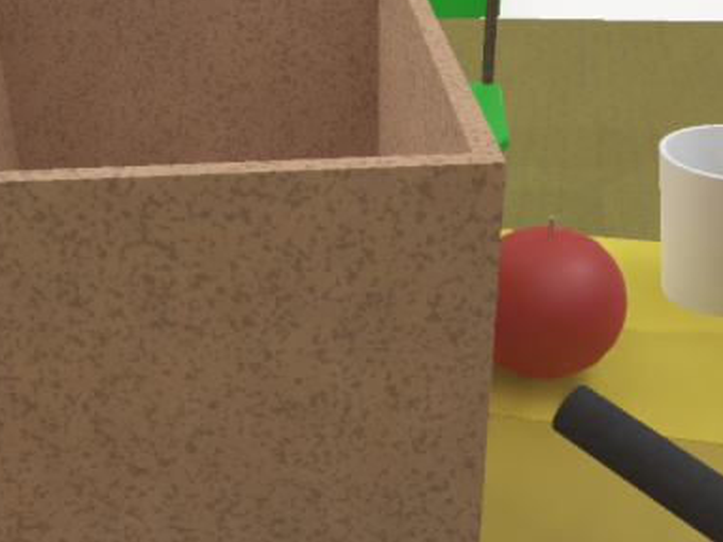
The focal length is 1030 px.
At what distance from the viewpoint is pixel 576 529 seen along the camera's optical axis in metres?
0.45

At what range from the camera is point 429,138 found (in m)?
0.32

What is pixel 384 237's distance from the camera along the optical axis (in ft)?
0.78

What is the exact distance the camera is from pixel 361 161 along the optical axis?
0.23 meters

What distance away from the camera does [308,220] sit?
233 mm

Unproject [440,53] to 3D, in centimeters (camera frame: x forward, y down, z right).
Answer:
(30.6, -6.3, 2.3)

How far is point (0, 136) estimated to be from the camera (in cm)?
50.0

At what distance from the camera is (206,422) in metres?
0.26

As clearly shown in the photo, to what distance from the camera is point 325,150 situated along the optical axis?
0.54 metres

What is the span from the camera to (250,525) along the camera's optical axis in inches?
10.78
